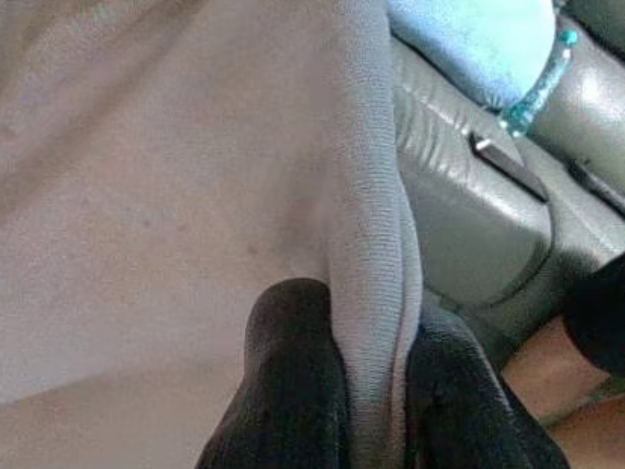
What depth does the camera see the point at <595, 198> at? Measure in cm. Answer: 122.1 centimeters.
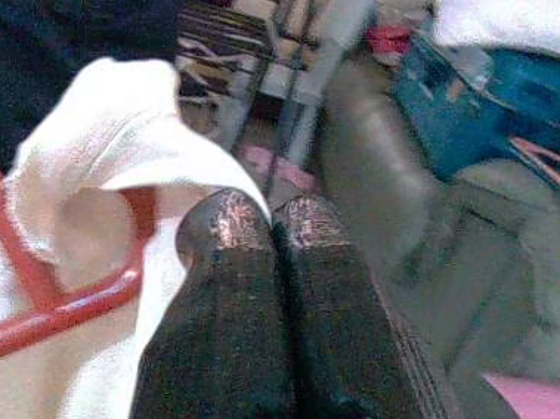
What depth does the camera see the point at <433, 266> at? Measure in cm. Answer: 107.7 centimeters.
